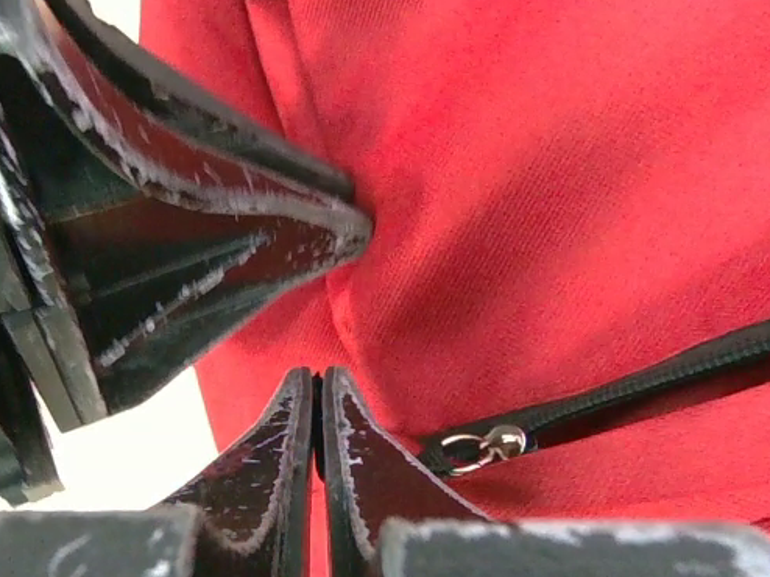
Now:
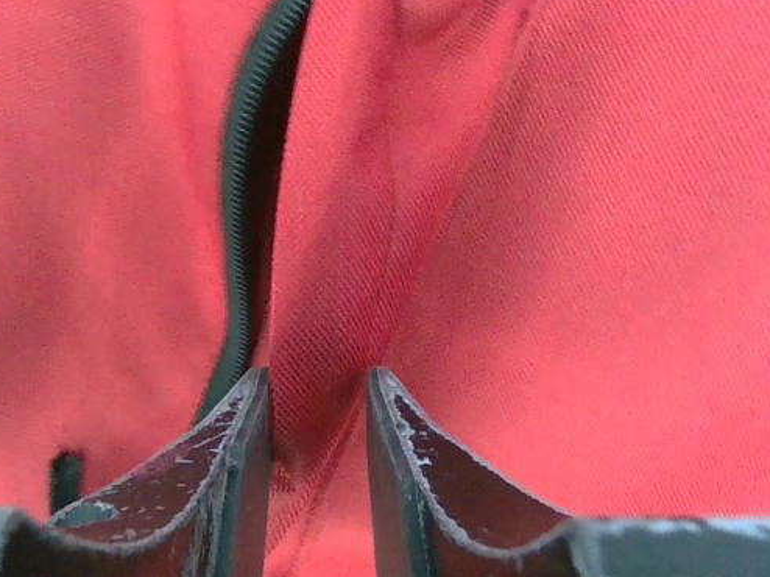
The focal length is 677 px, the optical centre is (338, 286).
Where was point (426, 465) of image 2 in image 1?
on the gripper
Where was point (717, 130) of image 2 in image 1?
out of view
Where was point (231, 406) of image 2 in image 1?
on the gripper
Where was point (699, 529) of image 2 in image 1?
on the gripper
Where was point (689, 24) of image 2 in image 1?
out of view
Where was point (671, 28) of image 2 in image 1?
out of view
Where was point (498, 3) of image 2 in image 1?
out of view
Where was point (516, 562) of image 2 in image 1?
on the gripper
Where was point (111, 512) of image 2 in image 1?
on the gripper
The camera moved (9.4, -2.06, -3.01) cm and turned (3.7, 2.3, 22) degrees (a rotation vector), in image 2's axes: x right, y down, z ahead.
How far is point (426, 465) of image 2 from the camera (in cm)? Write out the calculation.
Same point in image 1: it moves with the camera, so can't triangulate
Depth by eye ~ 9.0 cm
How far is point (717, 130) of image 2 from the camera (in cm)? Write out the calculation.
Same point in image 1: out of view, so can't triangulate
Depth by eye ~ 14.5 cm
